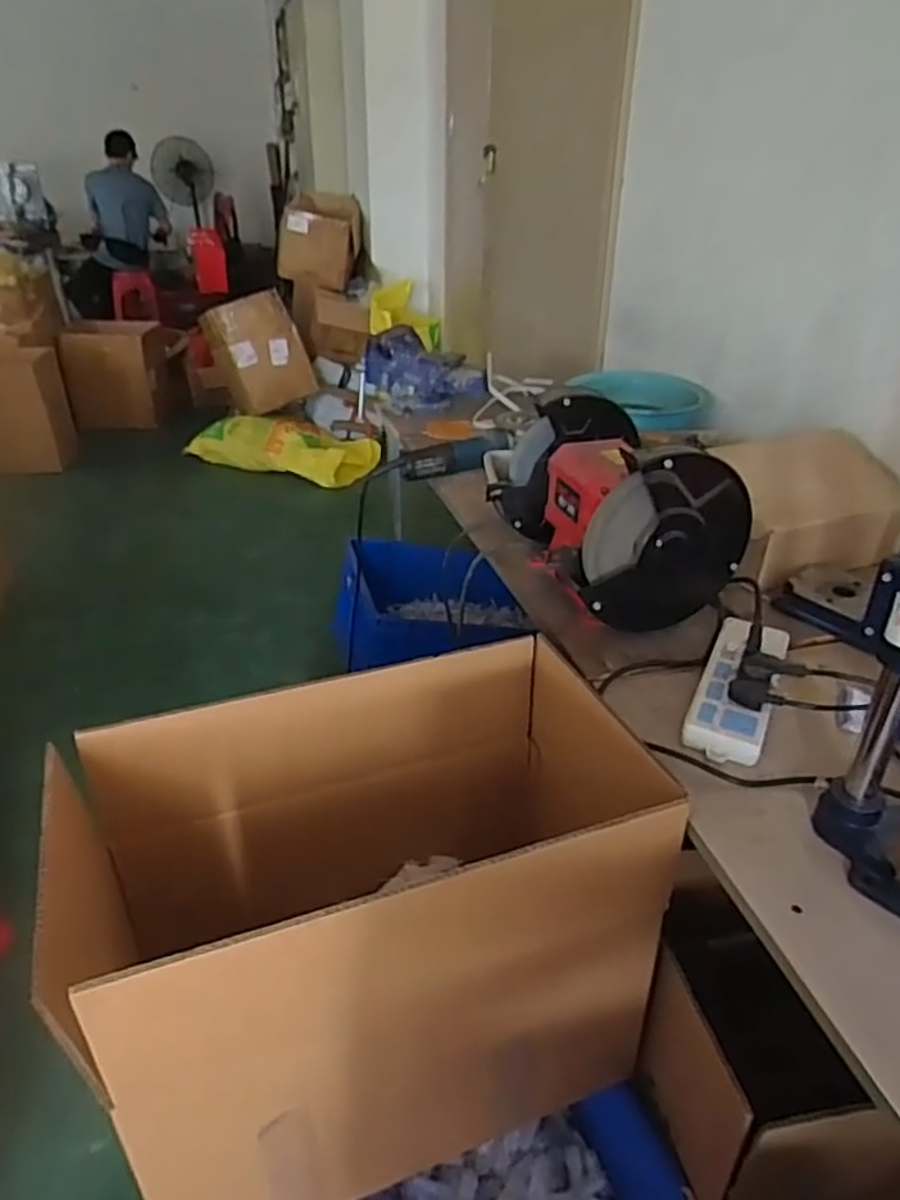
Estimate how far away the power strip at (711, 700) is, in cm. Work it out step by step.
Endpoints: (750, 622), (714, 762)
True size ≈ 16.0 cm
Apparent size = √((750 - 714)² + (762 - 622)²) = 145 px
Focal length ≈ 770 px
Distance = focal length · true size / apparent size = 770 · 16.0 / 145 = 85.0 cm
